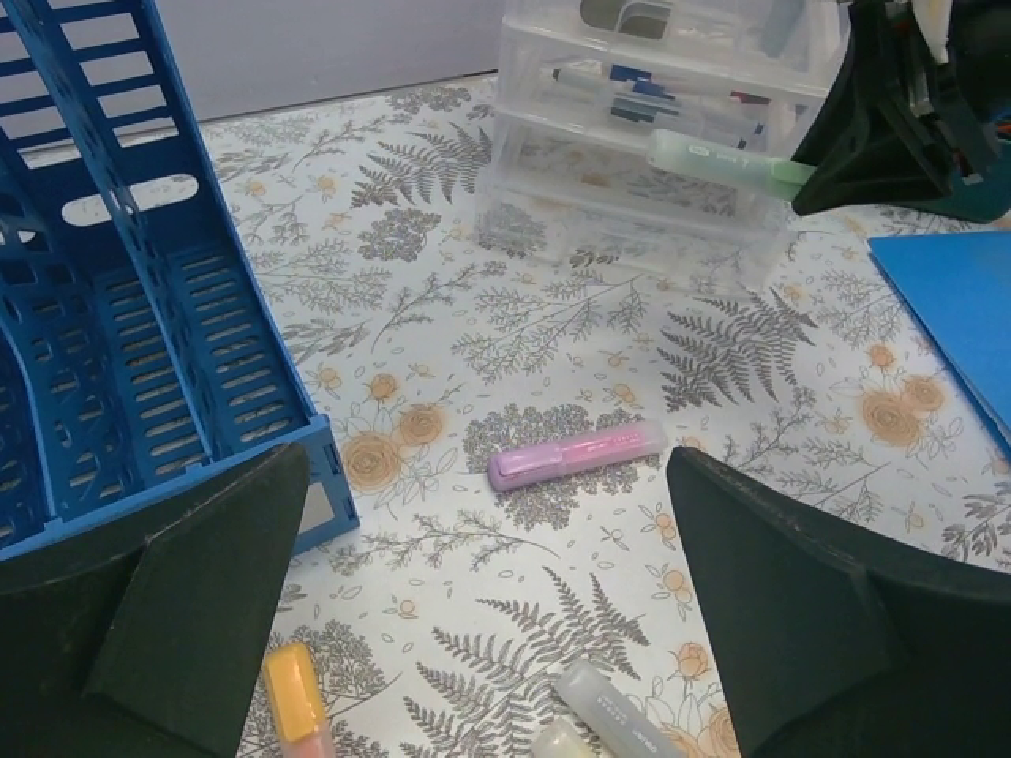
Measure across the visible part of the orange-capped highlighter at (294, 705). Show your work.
Real size ≈ 2.3 cm
Edge pixels: (273, 711), (322, 698)
Apparent size = √((322 − 273)² + (711 − 698)²) = 51 px
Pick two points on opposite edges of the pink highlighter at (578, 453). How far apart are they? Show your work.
Real size ≈ 11.9 cm
Edge pixels: (488, 475), (665, 433)
Apparent size = √((665 − 488)² + (475 − 433)²) = 182 px
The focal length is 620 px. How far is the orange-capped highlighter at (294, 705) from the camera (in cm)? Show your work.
Depth = focal length × real size / apparent size = 620 × 2.3 / 51 = 28.0 cm
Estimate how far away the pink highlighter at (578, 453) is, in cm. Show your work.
Depth = focal length × real size / apparent size = 620 × 11.9 / 182 = 40.5 cm
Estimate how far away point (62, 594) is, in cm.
6.6
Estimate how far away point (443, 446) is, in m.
0.400
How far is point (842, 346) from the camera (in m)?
0.472
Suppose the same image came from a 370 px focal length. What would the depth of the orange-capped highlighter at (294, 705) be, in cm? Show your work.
Depth = focal length × real size / apparent size = 370 × 2.3 / 51 = 16.7 cm
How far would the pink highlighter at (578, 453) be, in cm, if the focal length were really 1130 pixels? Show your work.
Depth = focal length × real size / apparent size = 1130 × 11.9 / 182 = 73.9 cm
